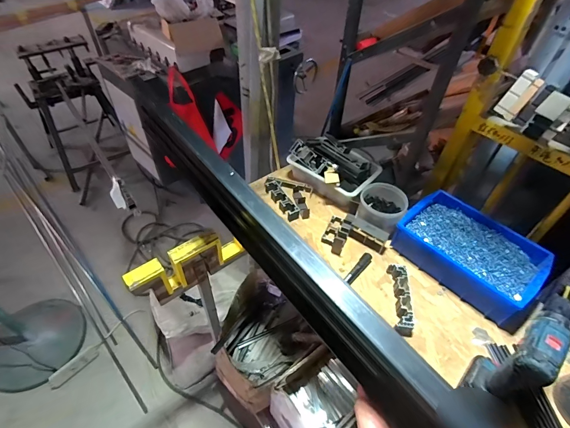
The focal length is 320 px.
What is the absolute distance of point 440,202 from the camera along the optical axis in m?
0.865

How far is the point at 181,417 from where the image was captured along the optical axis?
1415mm

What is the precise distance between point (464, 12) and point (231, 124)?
4.645ft

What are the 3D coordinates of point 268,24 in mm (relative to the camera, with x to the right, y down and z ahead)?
(-41, -476, 811)

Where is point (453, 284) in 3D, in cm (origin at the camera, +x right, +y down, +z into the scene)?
(38.3, 16.1, 73.5)

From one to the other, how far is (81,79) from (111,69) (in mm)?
881

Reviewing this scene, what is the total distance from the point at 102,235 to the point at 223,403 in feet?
4.271

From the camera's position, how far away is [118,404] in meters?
1.437

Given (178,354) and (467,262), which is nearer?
(467,262)

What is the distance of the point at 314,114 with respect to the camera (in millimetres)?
2333

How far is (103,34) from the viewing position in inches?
70.74

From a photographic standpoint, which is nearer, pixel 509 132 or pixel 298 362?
pixel 509 132

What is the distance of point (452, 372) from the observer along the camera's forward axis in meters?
0.623

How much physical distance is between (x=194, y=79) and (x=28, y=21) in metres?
1.245

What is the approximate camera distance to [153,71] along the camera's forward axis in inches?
61.45

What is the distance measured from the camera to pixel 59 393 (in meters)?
1.462

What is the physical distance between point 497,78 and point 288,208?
1.902 feet

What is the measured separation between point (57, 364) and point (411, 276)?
1.657 metres

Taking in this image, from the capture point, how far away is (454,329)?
68.7cm

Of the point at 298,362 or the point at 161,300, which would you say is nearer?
the point at 161,300

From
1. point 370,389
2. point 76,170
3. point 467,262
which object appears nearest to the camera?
point 370,389

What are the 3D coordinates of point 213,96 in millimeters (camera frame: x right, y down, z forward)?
(-369, -605, 1664)

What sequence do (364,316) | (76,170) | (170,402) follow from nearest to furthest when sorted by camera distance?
(364,316) < (170,402) < (76,170)
